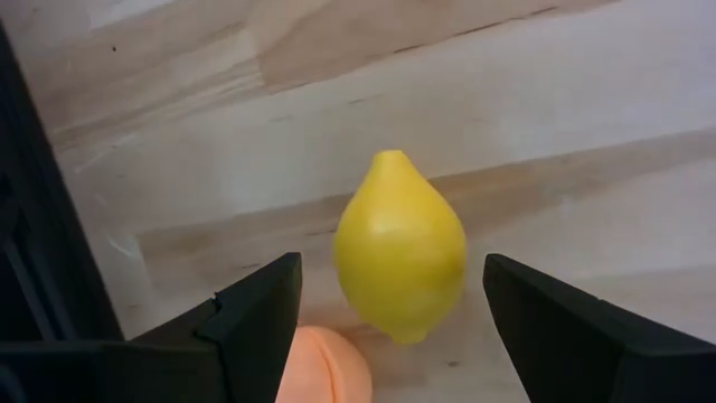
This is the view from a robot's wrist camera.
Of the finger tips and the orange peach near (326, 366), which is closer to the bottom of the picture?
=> the orange peach near (326, 366)
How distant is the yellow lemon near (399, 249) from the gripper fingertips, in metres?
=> 0.007
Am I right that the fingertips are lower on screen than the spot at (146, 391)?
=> no
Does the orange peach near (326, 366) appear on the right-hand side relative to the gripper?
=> no
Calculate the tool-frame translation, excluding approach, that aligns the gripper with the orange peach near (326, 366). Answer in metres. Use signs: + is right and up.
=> (-0.024, -0.050)
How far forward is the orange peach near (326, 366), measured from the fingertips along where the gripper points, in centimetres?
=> 1.2
